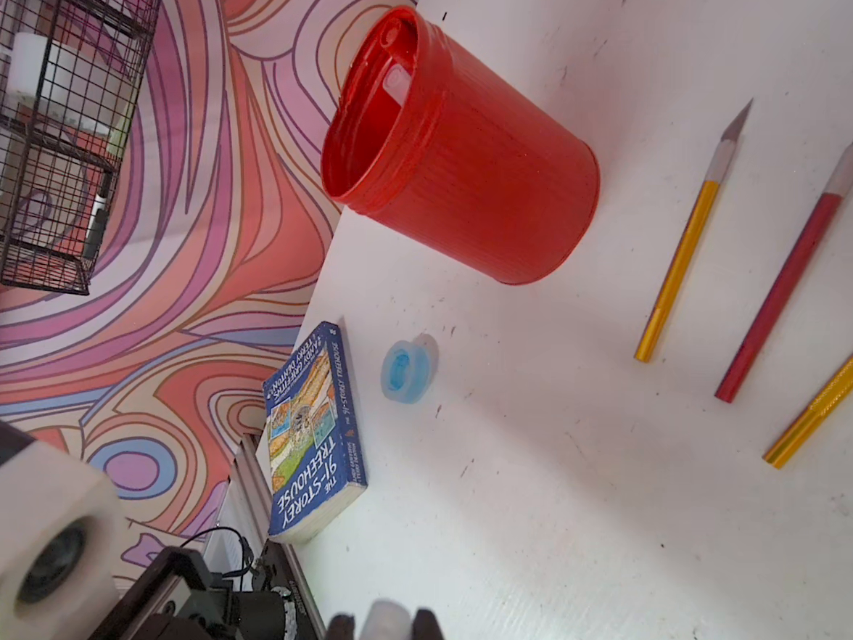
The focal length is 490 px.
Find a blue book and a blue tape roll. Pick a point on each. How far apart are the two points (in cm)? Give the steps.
Blue book: pixel (313, 431), depth ≈ 52.2 cm
Blue tape roll: pixel (407, 373), depth ≈ 42.6 cm
Difference across the image ≈ 11.4 cm
Depth difference = 52.2 − 42.6 = 9.6 cm
Straight-line distance = √(difference across the image² + depth difference²) = √(11.4² + 9.6²) = 14.9 cm
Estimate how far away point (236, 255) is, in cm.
67.3
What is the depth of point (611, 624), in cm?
25.7
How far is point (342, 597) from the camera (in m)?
0.457
